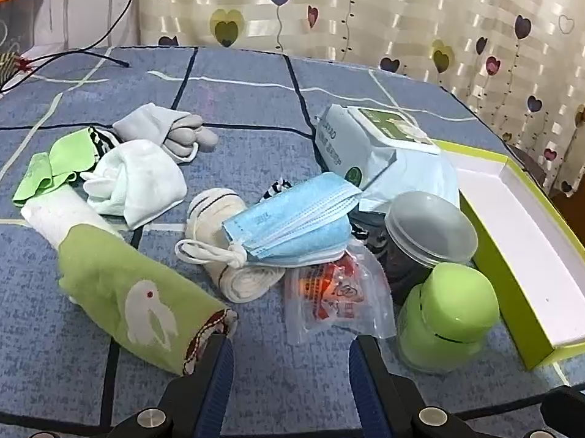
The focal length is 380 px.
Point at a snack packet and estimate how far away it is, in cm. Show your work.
Location: (332, 297)
Endpoints: (283, 303), (388, 285)
Span in the image = √((388 - 283)² + (303 - 285)²) = 107 px
Real span ≈ 7.1 cm
Distance = focal length · real span / span in the image = 380 · 7.1 / 107 = 25.2 cm
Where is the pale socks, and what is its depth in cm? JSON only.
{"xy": [135, 178], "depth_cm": 25.3}
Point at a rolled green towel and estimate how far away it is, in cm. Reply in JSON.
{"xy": [132, 297], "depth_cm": 18.3}
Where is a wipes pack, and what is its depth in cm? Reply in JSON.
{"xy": [374, 145], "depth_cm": 30.3}
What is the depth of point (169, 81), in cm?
46.8
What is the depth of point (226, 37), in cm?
60.6
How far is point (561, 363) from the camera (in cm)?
25.0
